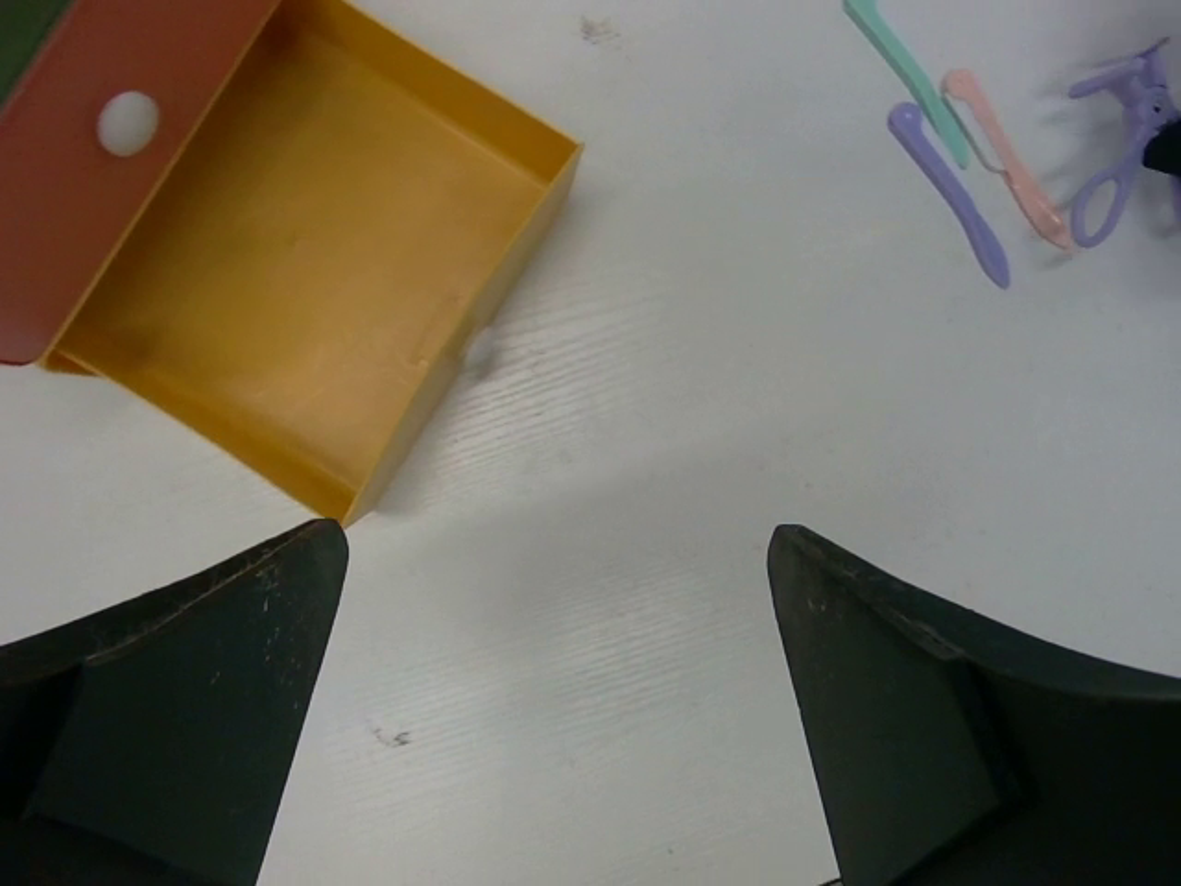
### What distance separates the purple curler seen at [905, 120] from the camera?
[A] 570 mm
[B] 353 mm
B

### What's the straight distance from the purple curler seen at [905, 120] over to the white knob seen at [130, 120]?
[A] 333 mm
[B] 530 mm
A

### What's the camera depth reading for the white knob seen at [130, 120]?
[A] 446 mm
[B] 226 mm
B

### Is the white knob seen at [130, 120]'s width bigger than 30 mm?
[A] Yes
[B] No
B

